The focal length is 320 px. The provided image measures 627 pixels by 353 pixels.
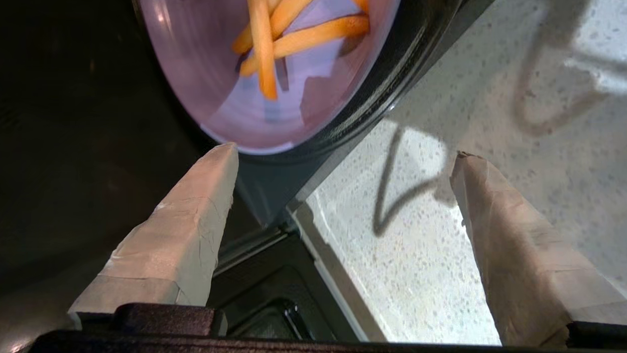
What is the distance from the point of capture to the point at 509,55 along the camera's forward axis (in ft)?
0.55

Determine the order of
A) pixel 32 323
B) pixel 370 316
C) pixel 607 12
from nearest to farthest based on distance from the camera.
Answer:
pixel 607 12 → pixel 32 323 → pixel 370 316

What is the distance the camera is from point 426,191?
0.21 metres

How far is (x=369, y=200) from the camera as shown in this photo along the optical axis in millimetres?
250

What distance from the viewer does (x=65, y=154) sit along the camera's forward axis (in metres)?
0.26

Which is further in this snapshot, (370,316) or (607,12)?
(370,316)

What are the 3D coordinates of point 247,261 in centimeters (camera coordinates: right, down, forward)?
(-5.8, 7.4, 28.2)

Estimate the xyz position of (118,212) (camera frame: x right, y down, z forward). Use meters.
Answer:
(-0.157, 0.029, 0.259)

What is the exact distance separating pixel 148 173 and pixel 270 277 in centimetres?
14.2

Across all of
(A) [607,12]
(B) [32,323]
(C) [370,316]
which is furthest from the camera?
(C) [370,316]

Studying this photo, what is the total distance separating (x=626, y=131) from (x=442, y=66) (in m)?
0.09

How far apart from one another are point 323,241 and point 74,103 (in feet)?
0.81

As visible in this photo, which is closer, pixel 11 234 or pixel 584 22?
pixel 584 22

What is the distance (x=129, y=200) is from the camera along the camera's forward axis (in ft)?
0.88

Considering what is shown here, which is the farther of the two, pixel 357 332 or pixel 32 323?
pixel 357 332

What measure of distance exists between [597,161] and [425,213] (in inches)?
3.78

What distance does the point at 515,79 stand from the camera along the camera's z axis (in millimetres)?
166

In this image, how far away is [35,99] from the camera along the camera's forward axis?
0.26m

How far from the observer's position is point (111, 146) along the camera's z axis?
0.28m

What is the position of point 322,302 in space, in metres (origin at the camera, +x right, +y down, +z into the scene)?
(0.007, 0.116, 0.297)

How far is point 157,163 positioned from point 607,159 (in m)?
0.32

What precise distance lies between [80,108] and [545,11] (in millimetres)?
337

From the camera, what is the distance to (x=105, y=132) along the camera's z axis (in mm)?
281
